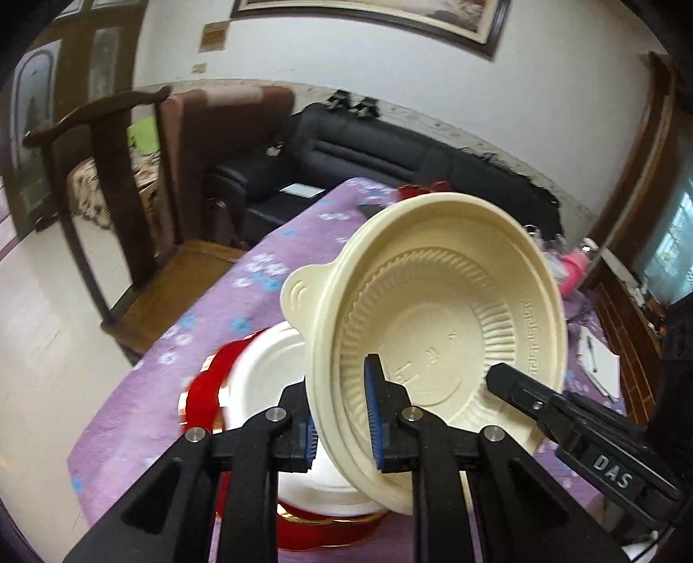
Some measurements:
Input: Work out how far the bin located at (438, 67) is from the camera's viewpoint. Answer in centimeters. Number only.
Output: No bin visible.
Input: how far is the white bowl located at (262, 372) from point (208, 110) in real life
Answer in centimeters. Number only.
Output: 124.9
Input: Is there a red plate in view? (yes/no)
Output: Yes.
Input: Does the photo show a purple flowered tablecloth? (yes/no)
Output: Yes.
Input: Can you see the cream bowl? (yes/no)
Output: Yes.
